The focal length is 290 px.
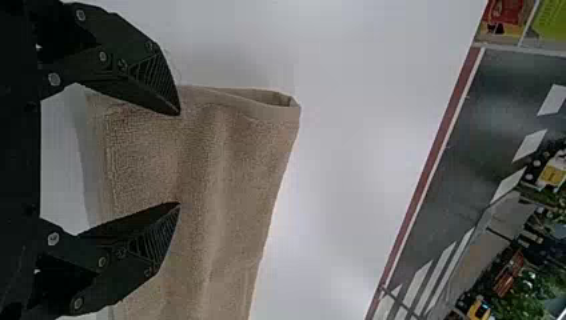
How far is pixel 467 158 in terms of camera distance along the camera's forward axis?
3614 millimetres

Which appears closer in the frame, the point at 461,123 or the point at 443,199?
the point at 461,123

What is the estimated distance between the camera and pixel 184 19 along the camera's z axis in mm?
219

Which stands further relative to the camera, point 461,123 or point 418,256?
point 418,256

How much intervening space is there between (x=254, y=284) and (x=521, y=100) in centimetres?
514.8

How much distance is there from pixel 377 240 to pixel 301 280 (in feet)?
0.654

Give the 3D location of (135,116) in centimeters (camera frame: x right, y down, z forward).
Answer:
(-12.1, -3.4, 23.5)

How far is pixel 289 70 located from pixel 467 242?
23.067 ft

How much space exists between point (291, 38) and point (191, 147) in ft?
0.457

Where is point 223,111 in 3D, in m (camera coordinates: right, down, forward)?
(-0.054, -0.043, 0.260)

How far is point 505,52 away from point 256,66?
365.4cm

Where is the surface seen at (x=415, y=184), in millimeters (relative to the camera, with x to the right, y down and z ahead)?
(266, 52, 577)

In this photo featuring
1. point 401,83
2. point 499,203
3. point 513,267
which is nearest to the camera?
point 401,83

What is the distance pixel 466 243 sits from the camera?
5.863 meters

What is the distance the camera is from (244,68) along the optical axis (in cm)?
26.2

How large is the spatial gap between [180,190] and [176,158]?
3.3 cm

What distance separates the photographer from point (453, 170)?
346.7 centimetres

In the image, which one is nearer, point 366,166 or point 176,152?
point 176,152

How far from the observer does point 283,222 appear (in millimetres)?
377

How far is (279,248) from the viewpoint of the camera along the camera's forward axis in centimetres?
39.6

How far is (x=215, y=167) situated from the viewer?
0.900 ft

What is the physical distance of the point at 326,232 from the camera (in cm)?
45.2

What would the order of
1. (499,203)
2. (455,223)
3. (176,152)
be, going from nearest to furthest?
(176,152), (455,223), (499,203)
